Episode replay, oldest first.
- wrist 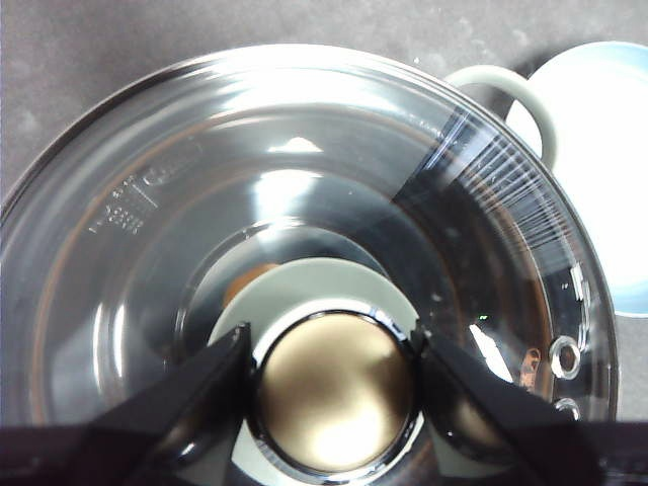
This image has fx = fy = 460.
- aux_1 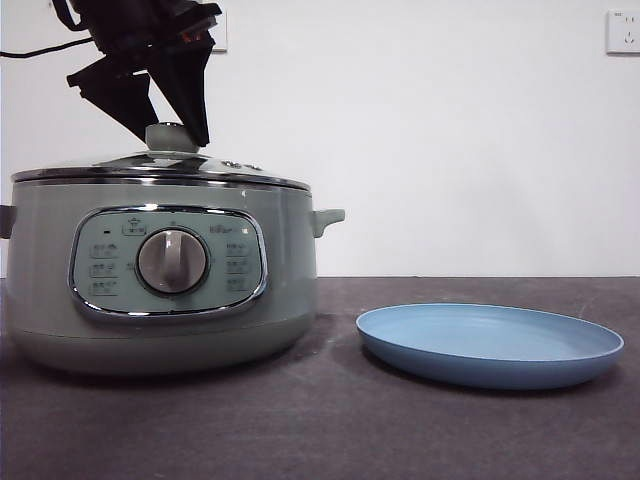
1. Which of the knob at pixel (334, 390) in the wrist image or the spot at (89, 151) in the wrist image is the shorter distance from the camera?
the knob at pixel (334, 390) in the wrist image
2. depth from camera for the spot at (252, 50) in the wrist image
168 millimetres
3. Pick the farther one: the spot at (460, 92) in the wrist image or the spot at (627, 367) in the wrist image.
the spot at (627, 367) in the wrist image
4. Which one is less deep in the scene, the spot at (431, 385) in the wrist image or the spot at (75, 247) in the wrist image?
the spot at (431, 385) in the wrist image
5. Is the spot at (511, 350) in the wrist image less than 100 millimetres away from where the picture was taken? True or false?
false
